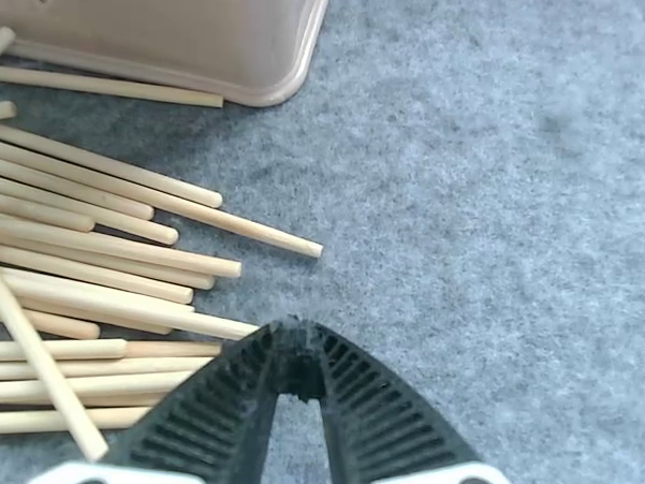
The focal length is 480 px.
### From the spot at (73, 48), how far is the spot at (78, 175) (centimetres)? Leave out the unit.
5.1

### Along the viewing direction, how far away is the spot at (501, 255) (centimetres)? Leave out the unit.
16.7

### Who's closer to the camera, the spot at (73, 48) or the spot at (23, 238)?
spot at (23, 238)

